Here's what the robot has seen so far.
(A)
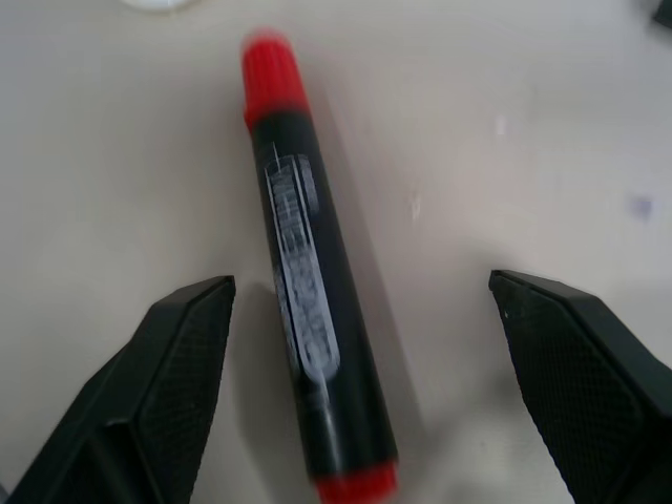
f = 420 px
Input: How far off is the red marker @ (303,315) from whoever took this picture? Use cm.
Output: 8.8
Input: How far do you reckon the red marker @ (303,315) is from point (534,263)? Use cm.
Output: 5.9
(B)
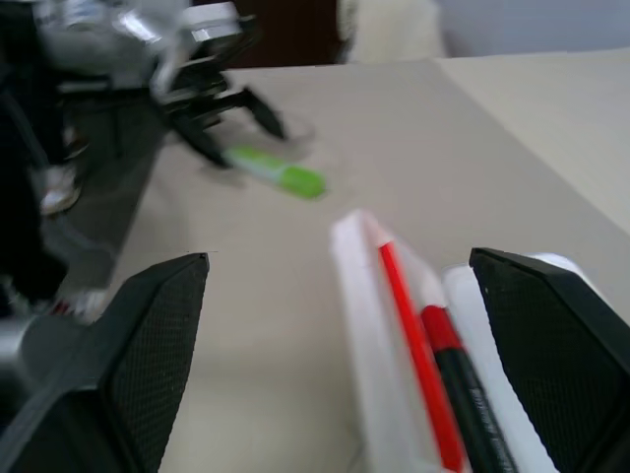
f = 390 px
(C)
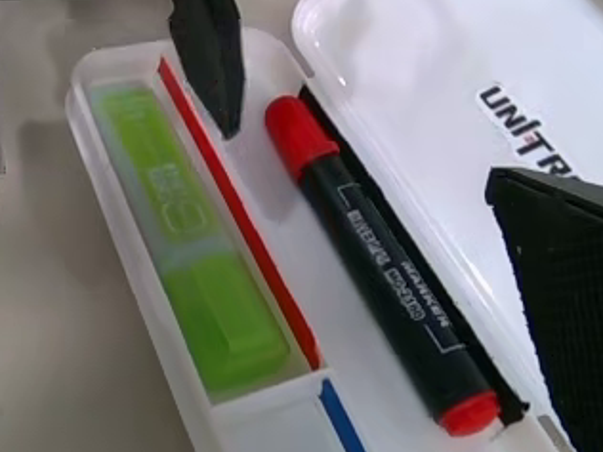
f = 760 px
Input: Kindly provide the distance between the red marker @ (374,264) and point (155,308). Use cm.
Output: 6.9
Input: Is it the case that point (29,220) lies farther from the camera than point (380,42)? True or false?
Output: False
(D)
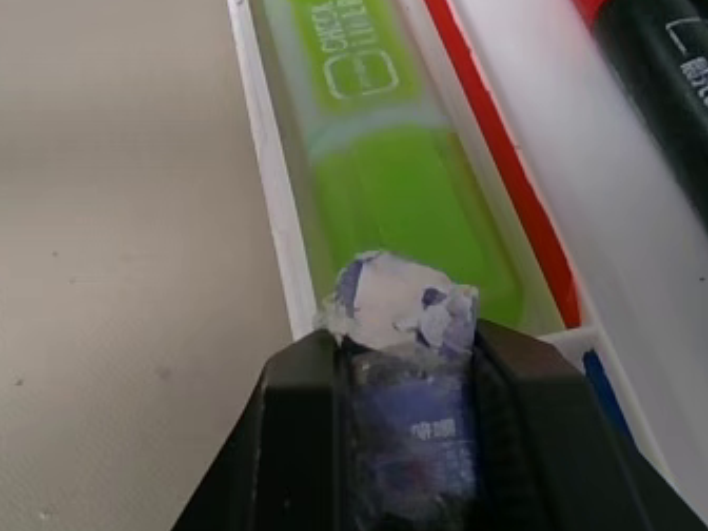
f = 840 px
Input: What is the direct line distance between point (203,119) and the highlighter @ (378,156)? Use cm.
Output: 4.6
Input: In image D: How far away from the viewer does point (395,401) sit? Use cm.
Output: 8.3
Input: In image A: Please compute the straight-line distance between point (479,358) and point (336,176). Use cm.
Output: 6.1
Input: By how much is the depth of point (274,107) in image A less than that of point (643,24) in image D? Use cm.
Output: 4.5
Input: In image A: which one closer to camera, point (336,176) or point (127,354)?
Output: point (127,354)
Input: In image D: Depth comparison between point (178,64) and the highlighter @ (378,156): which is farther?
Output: point (178,64)
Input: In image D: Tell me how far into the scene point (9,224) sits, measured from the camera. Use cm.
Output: 15.0
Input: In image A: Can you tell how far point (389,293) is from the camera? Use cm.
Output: 10.5
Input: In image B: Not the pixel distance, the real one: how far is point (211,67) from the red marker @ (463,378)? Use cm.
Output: 30.3
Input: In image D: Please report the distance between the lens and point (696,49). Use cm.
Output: 14.4
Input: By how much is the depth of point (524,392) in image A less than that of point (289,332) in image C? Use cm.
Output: 14.0
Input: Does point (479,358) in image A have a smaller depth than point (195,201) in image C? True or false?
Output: True
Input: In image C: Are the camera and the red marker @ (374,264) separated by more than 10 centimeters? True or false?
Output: True
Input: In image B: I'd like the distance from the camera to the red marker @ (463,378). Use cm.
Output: 18.3
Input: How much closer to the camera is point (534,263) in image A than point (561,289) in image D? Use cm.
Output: 2.3
